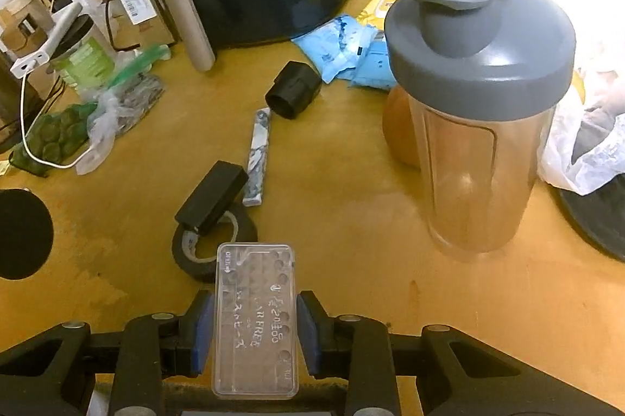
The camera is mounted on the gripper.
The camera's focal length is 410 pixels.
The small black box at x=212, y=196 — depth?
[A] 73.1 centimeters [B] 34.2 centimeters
[B]
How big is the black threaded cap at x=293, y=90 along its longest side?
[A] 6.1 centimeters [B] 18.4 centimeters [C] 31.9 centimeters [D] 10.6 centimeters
[A]
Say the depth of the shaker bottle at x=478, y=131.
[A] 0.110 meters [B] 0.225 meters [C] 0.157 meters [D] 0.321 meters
[C]
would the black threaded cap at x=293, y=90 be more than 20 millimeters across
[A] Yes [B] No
[A]
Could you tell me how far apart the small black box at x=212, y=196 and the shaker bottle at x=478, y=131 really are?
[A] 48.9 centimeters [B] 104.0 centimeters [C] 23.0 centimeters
[C]
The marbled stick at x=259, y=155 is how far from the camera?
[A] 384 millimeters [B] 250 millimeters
[A]
